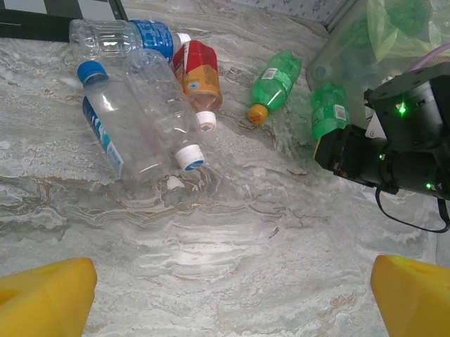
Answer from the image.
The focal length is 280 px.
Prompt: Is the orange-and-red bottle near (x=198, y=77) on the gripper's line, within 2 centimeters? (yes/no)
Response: No.

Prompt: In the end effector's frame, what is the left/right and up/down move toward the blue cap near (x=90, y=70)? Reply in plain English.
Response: 16.5 centimeters left and 3.8 centimeters up in the gripper frame.

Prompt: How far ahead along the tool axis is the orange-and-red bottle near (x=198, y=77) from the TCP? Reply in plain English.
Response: Approximately 31.7 centimeters.

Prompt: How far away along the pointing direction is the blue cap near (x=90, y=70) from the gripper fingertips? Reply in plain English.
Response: 26.6 centimeters along the approach axis.

